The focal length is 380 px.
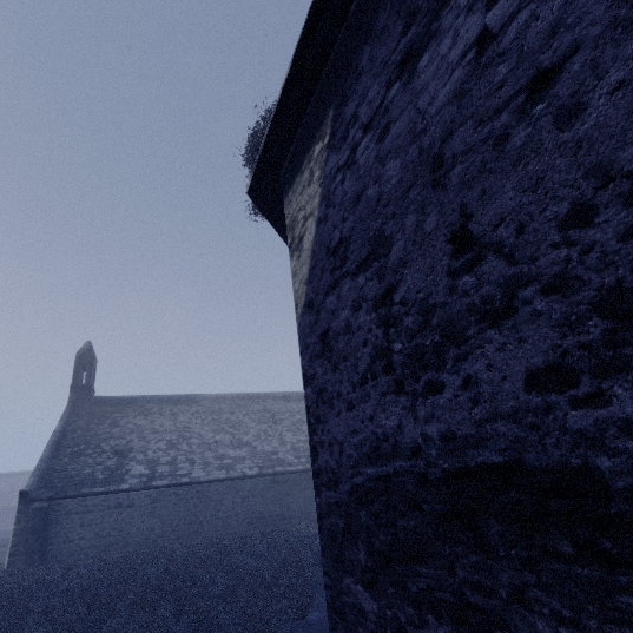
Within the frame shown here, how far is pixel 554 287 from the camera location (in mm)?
2041

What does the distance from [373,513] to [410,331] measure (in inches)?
67.2

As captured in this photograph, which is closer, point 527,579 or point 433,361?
point 527,579

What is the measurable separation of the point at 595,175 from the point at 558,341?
2.75 feet

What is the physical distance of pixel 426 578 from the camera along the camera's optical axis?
2.83 m

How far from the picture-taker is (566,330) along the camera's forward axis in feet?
6.51

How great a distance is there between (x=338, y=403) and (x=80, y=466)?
22012mm

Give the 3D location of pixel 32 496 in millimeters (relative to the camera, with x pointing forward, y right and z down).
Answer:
(17903, -13671, 8649)

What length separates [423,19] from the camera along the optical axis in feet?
10.1

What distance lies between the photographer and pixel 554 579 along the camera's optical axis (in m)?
2.02

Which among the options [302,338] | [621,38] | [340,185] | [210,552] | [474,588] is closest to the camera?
[621,38]

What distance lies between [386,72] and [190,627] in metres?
9.50

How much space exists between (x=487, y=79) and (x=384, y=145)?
3.87 ft

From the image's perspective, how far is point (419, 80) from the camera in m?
3.11

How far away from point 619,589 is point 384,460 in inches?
68.5

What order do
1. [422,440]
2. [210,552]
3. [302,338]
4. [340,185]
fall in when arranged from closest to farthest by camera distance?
[422,440] → [340,185] → [302,338] → [210,552]

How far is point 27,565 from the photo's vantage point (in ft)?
55.2

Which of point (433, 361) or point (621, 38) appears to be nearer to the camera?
point (621, 38)

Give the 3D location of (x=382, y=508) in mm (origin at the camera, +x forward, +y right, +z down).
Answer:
(3336, 565, 1656)

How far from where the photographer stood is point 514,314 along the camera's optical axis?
7.37ft

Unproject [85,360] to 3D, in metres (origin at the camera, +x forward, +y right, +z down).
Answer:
(26.31, -16.44, 3.08)

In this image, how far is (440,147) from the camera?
284 cm

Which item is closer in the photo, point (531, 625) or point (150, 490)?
point (531, 625)
